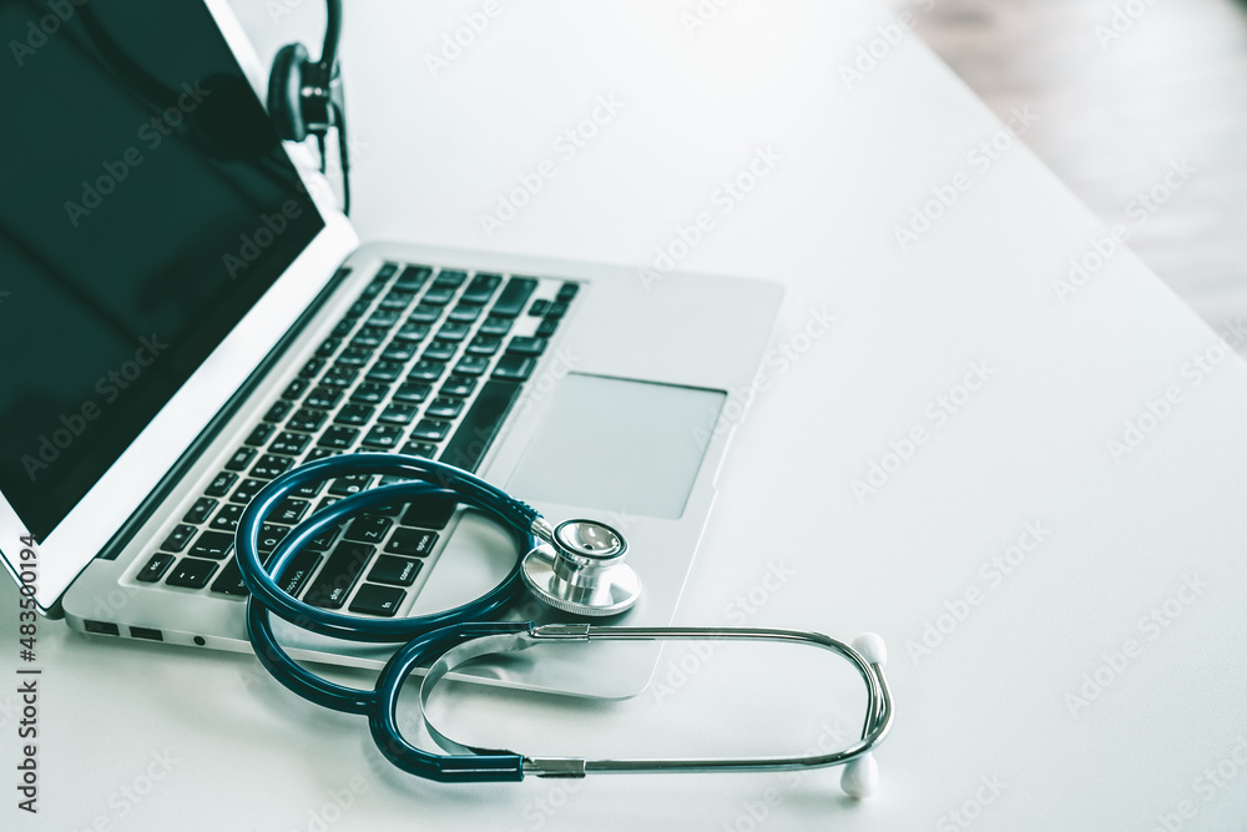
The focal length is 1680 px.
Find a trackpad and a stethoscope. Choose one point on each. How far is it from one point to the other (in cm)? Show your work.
Trackpad: at (619, 445), depth ≈ 77.0 cm
Stethoscope: at (475, 633), depth ≈ 64.3 cm
Offset in the image plane ≈ 8.8 cm
Depth offset = 77.0 − 64.3 = 12.7 cm
Total distance = √(offset in the image plane² + depth offset²) = √(8.8² + 12.7²) = 15.5 cm
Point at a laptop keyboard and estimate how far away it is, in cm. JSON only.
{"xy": [374, 402], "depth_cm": 78.3}
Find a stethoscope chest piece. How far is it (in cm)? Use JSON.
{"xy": [581, 569], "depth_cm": 65.8}
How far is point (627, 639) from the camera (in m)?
0.640
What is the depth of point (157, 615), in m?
0.670
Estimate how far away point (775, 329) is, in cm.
85.9
